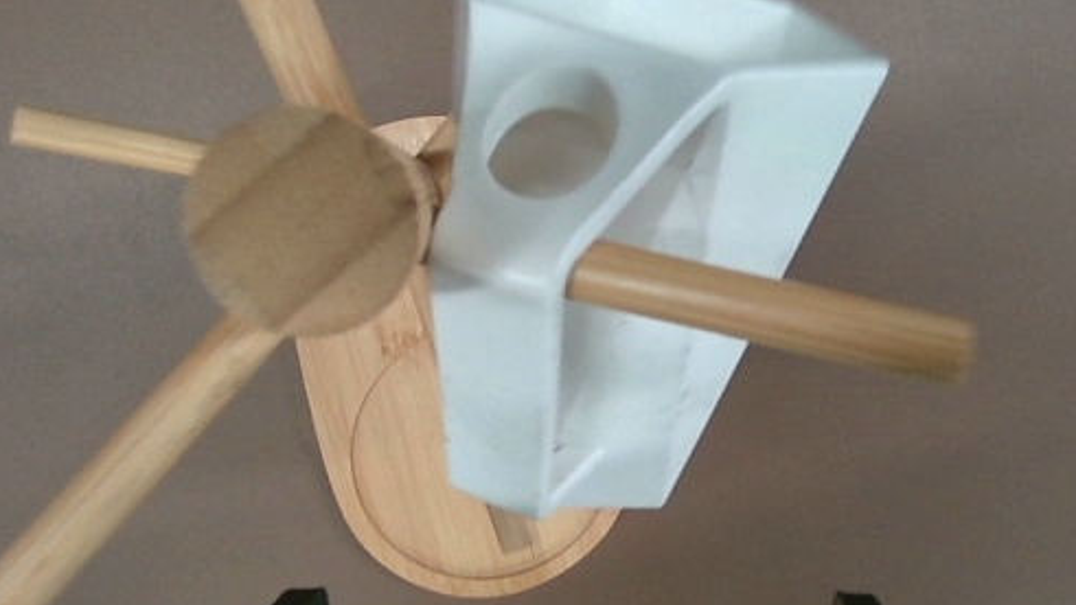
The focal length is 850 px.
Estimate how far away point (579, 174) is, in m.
0.12
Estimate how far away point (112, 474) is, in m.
0.13
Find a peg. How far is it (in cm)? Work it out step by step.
Position in the image: (803, 316)
Opposite edges: (574, 270), (973, 356)
Size in pixels = √((973 - 574)² + (356 - 270)²) = 408 px
Real size ≈ 5.4 cm
Depth = focal length × real size / size in pixels = 850 × 5.4 / 408 = 11.2 cm
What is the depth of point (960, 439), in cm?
44.4
